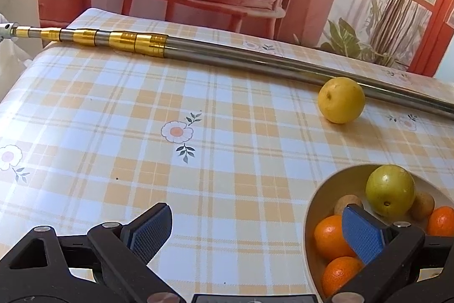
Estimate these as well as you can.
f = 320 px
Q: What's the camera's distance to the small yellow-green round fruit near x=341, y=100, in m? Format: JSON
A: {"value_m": 0.34}
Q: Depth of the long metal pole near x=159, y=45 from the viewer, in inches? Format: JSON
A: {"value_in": 15}
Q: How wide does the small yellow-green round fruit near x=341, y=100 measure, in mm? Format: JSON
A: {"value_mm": 56}
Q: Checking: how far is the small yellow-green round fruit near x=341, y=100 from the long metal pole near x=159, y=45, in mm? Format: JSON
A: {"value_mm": 235}
